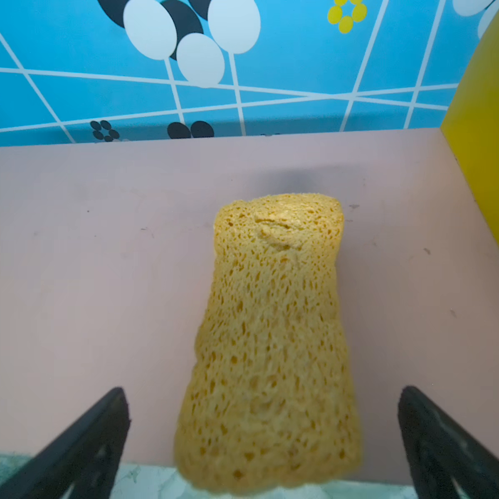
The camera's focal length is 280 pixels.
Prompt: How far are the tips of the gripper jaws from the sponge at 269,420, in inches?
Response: 0.3 inches from the fingertips.

